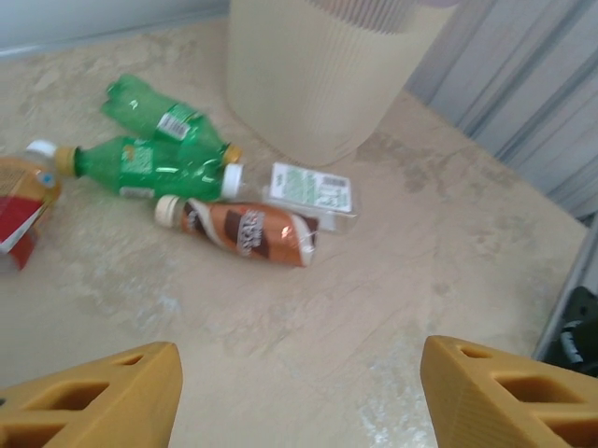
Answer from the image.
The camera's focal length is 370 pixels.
Suppose the image were accidentally flipped left-to-right. On which side of centre would the green bottle at pixel 154,116 then be, right or left?
right
Viewed upside down, would the brown Nescafe bottle at pixel 256,231 look lower in the photo than the green bottle at pixel 154,116?
no
If pixel rows were numbered from the bottom of the photo upward, which of the brown Nescafe bottle at pixel 256,231 or the green bottle at pixel 154,116 would sit on a lower-numbered row?
the brown Nescafe bottle
From the camera's view, which side of the gripper is the green bottle at pixel 154,116 not on, right or left?
right
